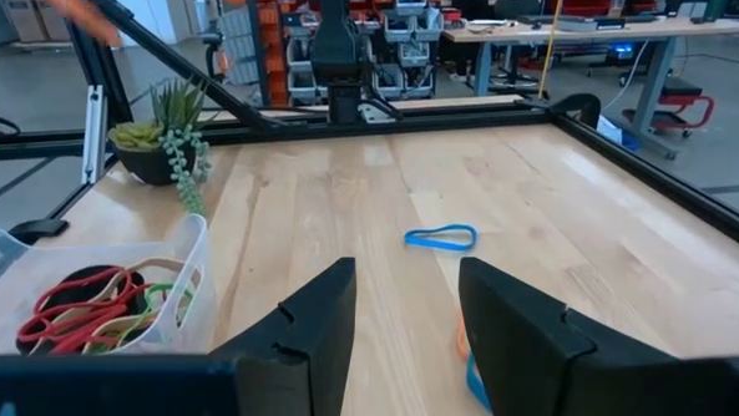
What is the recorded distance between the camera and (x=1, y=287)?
1.193 ft

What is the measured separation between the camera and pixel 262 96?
2.441m

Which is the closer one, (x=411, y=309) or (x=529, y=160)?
(x=411, y=309)

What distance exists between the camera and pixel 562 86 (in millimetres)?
3540

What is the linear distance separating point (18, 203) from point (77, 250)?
7.642 ft

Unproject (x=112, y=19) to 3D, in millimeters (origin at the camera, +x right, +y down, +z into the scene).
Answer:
(-353, -260, 545)

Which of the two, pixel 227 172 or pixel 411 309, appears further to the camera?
pixel 227 172

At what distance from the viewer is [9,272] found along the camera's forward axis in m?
0.383

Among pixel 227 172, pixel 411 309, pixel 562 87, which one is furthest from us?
pixel 562 87

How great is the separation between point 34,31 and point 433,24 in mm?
5255

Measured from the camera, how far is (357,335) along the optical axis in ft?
1.007

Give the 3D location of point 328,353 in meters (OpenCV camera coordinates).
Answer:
(-0.007, 0.025, 0.070)

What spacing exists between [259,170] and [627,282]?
451 mm

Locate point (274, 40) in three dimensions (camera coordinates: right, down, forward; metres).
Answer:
(-0.528, -0.934, 2.229)

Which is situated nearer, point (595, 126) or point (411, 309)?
point (411, 309)

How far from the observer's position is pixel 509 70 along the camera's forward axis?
3449 millimetres

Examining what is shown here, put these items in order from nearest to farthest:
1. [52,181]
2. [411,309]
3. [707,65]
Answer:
[411,309], [52,181], [707,65]

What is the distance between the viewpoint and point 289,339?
0.063m

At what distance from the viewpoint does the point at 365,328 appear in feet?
1.026

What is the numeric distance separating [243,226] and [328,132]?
0.895 ft

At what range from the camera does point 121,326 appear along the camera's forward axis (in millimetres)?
266

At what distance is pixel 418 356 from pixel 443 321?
40 mm

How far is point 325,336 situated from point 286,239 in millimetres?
360
